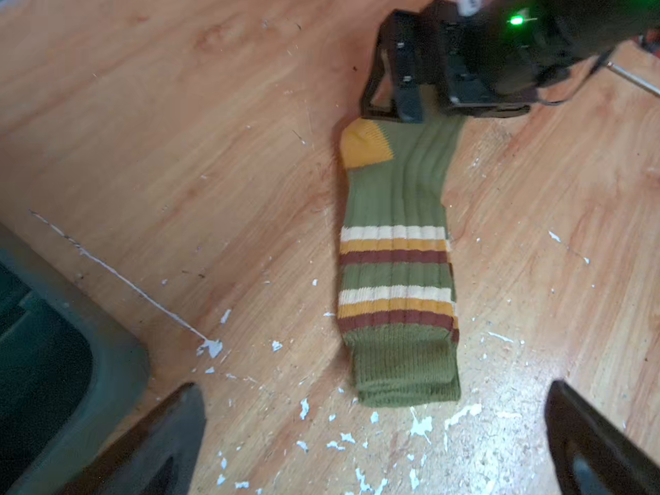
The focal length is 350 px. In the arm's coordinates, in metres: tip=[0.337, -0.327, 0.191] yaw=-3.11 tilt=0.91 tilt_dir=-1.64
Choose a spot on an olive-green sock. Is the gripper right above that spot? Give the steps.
Olive-green sock: pixel (397, 246)
Where the gripper would land: (337, 385)
Error right in the picture ≈ 0.045 m
Error up in the picture ≈ 0.095 m
Picture right, in the arm's axes = (cos(yaw), sin(yaw)) = (cos(-3.11), sin(-3.11)) = (-1.000, -0.032)
Picture up, in the arm's axes = (-sin(yaw), cos(yaw)) = (0.032, -1.000)
Move = error right * picture right + error up * picture up = 0.045 * (-1.000, -0.032) + 0.095 * (0.032, -1.000) = (-0.042, -0.096) m
New position = tip + move = (0.337, -0.327) + (-0.042, -0.096) = (0.295, -0.423) m
Length of the move = sqrt((-0.042)^2 + (-0.096)^2) = 0.105 m
Lined up (within 0.02 m)? 0.105 >= 0.02, so no
